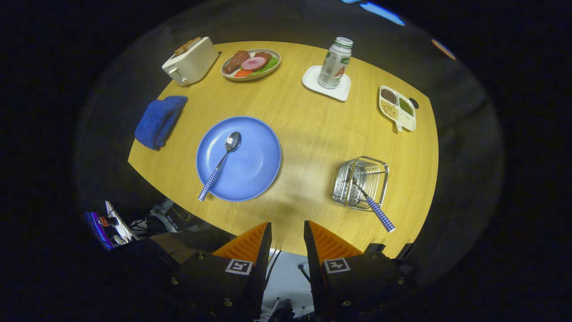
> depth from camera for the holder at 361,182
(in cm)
~32.6 centimeters
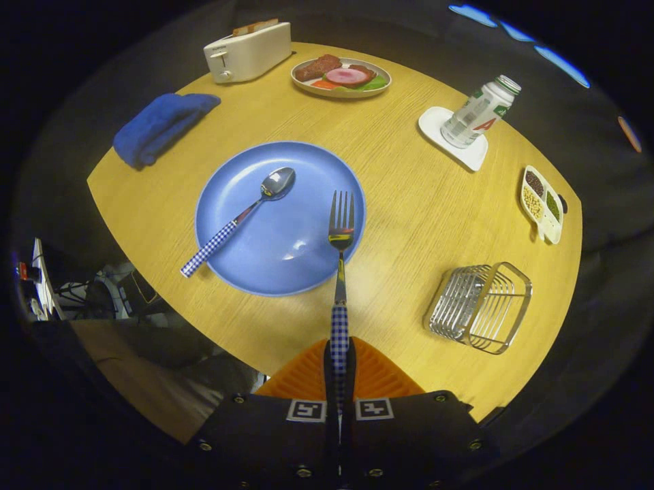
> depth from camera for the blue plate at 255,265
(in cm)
~24.9 centimeters
